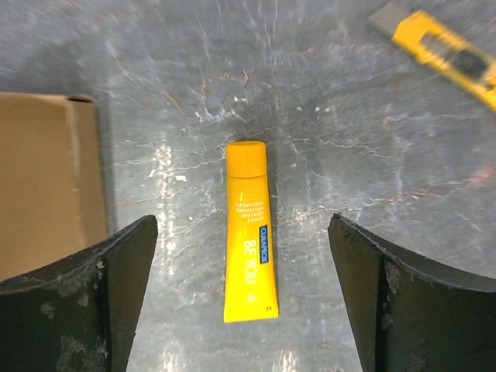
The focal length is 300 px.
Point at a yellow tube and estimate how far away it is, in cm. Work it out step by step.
Pixel: (250, 300)
Opposite edges: (227, 231), (270, 231)
Span in the image = 270 − 227 = 43 px
Real span ≈ 3.2 cm
Distance = focal length × real span / span in the image = 300 × 3.2 / 43 = 22.3 cm
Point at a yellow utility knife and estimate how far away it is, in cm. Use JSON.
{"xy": [435, 46], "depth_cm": 20.3}
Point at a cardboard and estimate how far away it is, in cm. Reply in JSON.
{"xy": [52, 204], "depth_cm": 25.0}
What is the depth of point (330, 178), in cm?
23.3
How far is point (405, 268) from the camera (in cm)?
8.4
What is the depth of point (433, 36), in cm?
20.2
